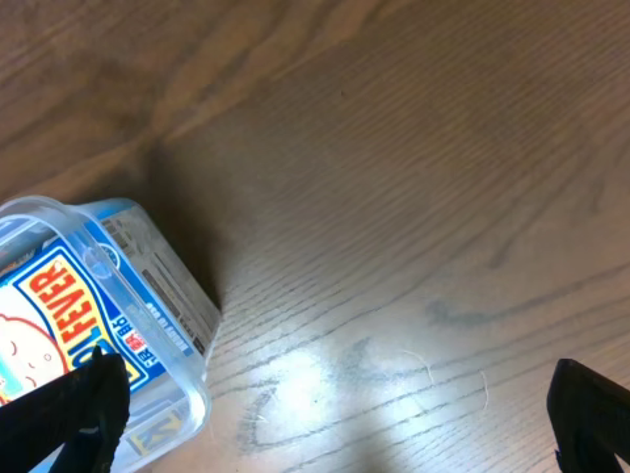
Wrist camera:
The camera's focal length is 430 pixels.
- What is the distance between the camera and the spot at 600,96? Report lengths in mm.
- 263 mm.
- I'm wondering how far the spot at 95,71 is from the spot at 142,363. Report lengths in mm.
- 180 mm.
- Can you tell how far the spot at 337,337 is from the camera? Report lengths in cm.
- 30.1 cm.
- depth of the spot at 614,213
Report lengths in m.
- 0.279 m.
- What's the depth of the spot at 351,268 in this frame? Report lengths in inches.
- 11.4 in.
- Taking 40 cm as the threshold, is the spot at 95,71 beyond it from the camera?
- No.
